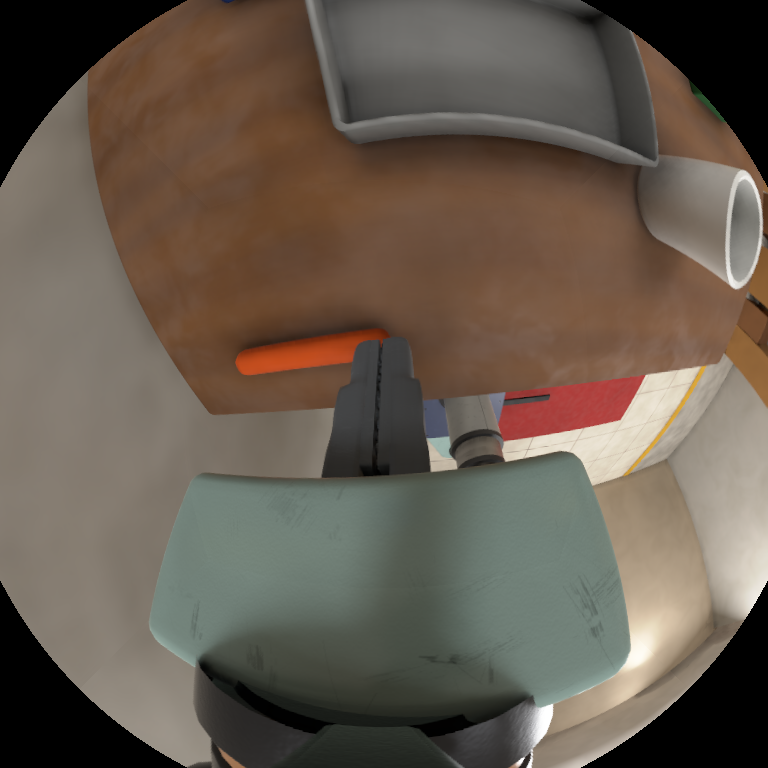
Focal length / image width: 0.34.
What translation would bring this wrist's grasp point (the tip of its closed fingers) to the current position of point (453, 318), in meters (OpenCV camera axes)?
(0.037, -0.006, 0.003)

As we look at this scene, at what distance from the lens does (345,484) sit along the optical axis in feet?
0.141

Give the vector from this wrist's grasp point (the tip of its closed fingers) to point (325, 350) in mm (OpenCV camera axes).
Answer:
(-31, 12, 2)

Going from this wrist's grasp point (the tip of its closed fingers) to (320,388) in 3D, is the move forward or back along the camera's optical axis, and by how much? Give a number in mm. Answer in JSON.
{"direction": "forward", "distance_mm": 42}

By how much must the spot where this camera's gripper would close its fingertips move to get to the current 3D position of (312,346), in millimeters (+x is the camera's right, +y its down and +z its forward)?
(-39, 10, 4)

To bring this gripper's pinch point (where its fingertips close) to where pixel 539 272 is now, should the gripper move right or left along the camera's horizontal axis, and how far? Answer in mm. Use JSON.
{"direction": "right", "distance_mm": 81}

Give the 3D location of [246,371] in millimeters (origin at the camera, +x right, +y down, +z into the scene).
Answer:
(-85, -8, 145)

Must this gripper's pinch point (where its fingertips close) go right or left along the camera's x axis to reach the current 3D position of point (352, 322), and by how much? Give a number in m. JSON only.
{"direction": "left", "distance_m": 0.018}

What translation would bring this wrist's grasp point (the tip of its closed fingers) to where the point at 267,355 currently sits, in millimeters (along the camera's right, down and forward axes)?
(-68, 13, 8)

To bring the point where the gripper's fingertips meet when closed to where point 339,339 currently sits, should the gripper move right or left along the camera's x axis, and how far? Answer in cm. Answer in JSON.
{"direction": "left", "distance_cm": 2.4}

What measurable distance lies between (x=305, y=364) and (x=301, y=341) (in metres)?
0.013

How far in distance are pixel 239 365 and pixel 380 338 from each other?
8.9 centimetres

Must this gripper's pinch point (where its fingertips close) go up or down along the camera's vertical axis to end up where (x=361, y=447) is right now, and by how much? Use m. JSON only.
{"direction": "down", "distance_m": 0.047}

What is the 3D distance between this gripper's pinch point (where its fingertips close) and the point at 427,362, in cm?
3.9

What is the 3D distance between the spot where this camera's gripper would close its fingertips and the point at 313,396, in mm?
79

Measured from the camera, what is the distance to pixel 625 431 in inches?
57.11

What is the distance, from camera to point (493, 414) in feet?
2.455

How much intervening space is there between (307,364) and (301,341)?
0.044 ft

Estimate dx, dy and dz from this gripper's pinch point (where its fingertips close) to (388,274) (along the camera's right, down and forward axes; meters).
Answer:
(0.002, -0.024, -0.012)

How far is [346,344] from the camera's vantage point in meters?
0.132
